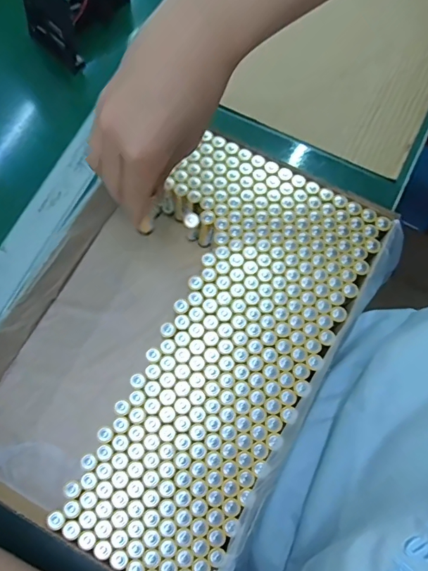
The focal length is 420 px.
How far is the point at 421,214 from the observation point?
52.95 inches

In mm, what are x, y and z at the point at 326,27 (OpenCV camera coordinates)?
(122, -281, 537)

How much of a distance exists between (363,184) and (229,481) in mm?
343

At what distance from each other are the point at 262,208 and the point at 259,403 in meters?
0.177

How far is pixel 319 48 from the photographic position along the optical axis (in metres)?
0.548

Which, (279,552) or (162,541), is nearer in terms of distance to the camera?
(162,541)

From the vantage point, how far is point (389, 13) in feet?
1.761

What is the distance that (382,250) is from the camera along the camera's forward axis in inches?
15.74

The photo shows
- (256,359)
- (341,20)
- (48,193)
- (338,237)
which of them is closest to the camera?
(256,359)

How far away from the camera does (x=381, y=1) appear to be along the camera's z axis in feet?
1.741

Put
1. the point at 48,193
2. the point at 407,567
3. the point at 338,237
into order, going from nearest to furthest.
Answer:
the point at 407,567
the point at 338,237
the point at 48,193

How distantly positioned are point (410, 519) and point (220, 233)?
26.2 centimetres

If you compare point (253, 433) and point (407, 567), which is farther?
point (253, 433)

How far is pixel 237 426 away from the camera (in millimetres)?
332

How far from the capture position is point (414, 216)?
135.3 cm

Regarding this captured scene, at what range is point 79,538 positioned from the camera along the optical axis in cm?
28.8

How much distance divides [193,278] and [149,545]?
0.220 meters

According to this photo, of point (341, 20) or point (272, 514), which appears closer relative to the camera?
point (272, 514)

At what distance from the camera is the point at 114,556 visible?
288mm

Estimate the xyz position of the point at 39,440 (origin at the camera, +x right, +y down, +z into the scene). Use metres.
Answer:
(-0.157, 0.140, 0.353)

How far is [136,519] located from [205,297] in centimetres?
19.0

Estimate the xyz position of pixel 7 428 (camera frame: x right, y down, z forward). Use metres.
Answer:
(-0.189, 0.130, 0.356)

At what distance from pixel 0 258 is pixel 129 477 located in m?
0.263
